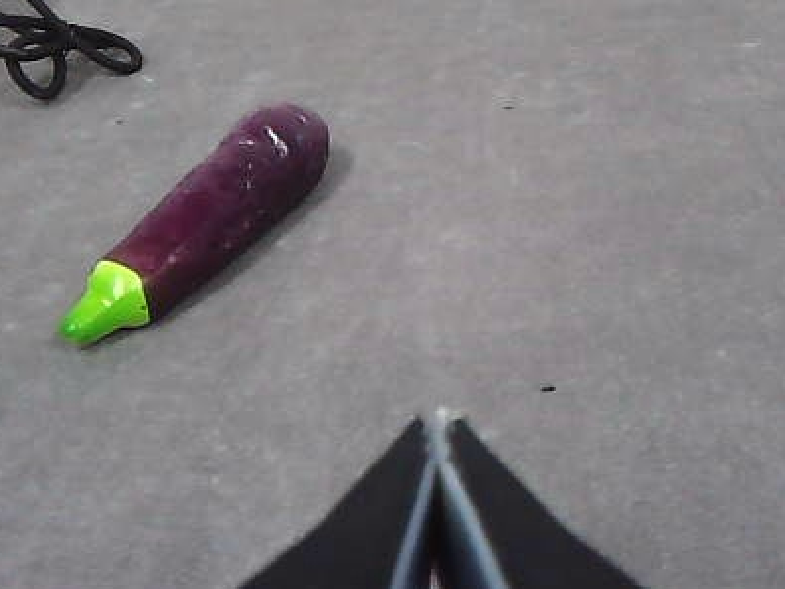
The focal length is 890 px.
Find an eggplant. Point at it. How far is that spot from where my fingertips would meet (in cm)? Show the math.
Where the fingertips would meet: at (444, 437), depth: about 13.4 cm
Eggplant: at (263, 168), depth: about 38.7 cm
Ahead = object depth - fingertip depth = 38.7 - 13.4 = 25.3 cm
Right of the fingertips: about -7.9 cm
Down from the fingertips: about -6.8 cm
Distance = sqrt(ahead^2 + right^2 + down^2) = sqrt(25.3^2 + (-7.9)^2 + (-6.8)^2) = 27.4 cm
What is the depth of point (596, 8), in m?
0.66
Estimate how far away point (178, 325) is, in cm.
34.9
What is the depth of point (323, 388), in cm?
31.5
